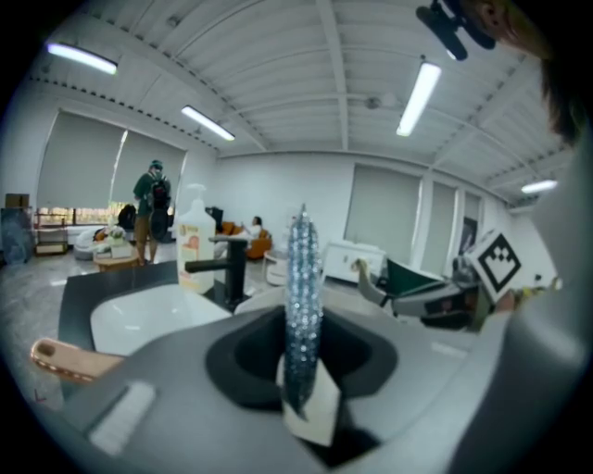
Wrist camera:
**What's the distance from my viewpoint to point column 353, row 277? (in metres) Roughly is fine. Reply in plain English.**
2.4 m from the camera.

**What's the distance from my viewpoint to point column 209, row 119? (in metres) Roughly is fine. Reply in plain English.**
1.7 m from the camera.

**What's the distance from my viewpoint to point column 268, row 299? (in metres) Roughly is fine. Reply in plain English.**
0.3 m from the camera.

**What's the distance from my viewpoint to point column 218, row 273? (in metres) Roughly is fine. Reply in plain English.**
2.0 m from the camera.

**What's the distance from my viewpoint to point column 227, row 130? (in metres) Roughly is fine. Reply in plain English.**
2.1 m from the camera.

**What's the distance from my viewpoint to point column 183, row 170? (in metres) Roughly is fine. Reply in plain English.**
2.9 m from the camera.

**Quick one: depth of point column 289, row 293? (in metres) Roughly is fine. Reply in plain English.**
That's 0.1 m.

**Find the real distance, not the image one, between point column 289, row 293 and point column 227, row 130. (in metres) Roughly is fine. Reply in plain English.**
~3.1 m

